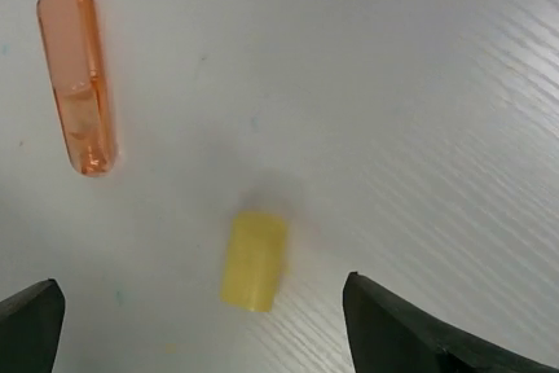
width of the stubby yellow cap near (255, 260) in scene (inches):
1.0
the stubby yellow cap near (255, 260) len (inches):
1.7
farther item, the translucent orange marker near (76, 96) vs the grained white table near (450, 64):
translucent orange marker
